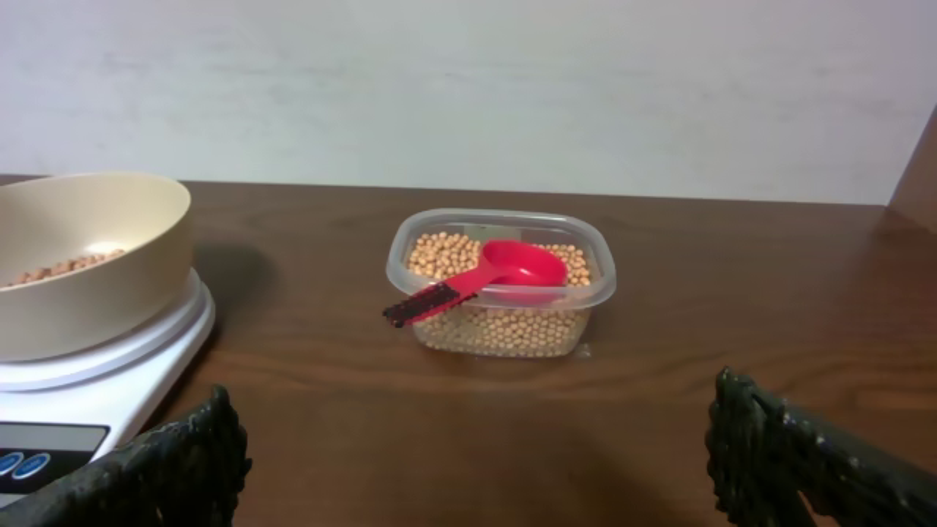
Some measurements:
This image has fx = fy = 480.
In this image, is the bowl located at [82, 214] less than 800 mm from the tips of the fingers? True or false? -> true
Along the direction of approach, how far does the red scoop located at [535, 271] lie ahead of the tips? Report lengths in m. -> 0.243
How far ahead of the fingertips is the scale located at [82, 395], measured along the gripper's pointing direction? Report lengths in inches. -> 5.8
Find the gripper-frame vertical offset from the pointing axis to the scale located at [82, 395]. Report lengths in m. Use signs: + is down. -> +0.117
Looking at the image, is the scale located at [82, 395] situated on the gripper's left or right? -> left
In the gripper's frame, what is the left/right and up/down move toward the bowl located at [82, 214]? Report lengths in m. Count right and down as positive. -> (-0.296, +0.047)
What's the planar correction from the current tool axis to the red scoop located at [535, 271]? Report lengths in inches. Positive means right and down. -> (+2.0, +3.2)
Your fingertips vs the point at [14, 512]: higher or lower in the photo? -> higher
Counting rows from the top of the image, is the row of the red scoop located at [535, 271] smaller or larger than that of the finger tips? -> smaller
